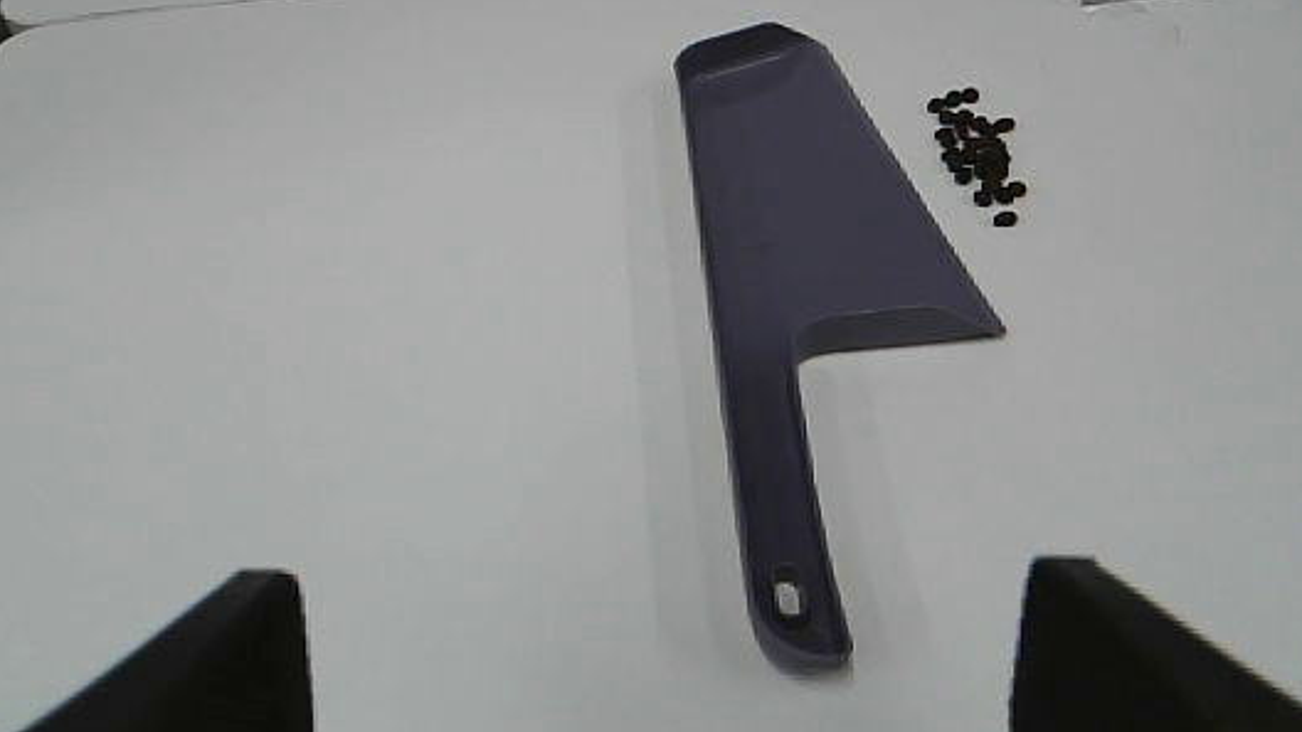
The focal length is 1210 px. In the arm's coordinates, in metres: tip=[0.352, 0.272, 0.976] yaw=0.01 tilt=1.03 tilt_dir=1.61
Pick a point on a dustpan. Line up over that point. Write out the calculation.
Dustpan: pixel (822, 213)
Spot straight below the gripper: below the image
Offset right in the image: about 0.062 m
Offset up in the image: about 0.300 m
Image right, in the arm's axes = (cos(yaw), sin(yaw)) = (cos(0.01), sin(0.01)) = (1.000, 0.010)
Image up, in the arm's axes = (-sin(yaw), cos(yaw)) = (-0.010, 1.000)
Move = offset right * image right + offset up * image up = 0.062 * (1.000, 0.010) + 0.300 * (-0.010, 1.000) = (0.059, 0.301) m
New position = tip + move = (0.352, 0.272) + (0.059, 0.301) = (0.411, 0.573) m
Distance to move = sqrt(0.059^2 + 0.301^2) = 0.307 m
Lined up already (within 0.02 m)? 0.307 >= 0.02, so no
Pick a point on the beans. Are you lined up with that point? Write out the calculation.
Beans: pixel (982, 161)
Spot straight below the gripper: below the image
Offset right in the image: about 0.131 m
Offset up in the image: about 0.326 m
Image right, in the arm's axes = (cos(yaw), sin(yaw)) = (cos(0.01), sin(0.01)) = (1.000, 0.010)
Image up, in the arm's axes = (-sin(yaw), cos(yaw)) = (-0.010, 1.000)
Move = offset right * image right + offset up * image up = 0.131 * (1.000, 0.010) + 0.326 * (-0.010, 1.000) = (0.128, 0.327) m
New position = tip + move = (0.352, 0.272) + (0.128, 0.327) = (0.480, 0.599) m
Distance to move = sqrt(0.128^2 + 0.327^2) = 0.351 m
Lined up (within 0.02 m)? 0.351 >= 0.02, so no
